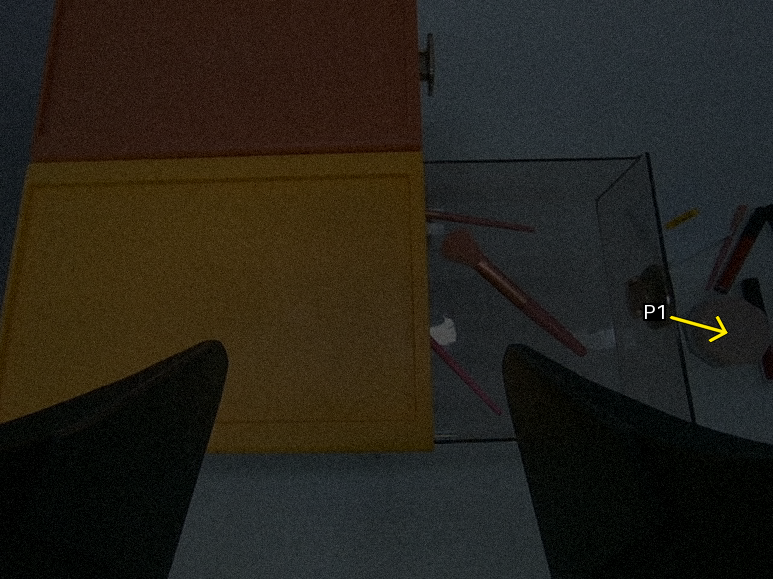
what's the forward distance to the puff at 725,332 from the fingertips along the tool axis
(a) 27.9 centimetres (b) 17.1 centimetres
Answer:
(b)
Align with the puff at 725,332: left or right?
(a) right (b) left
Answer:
(a)
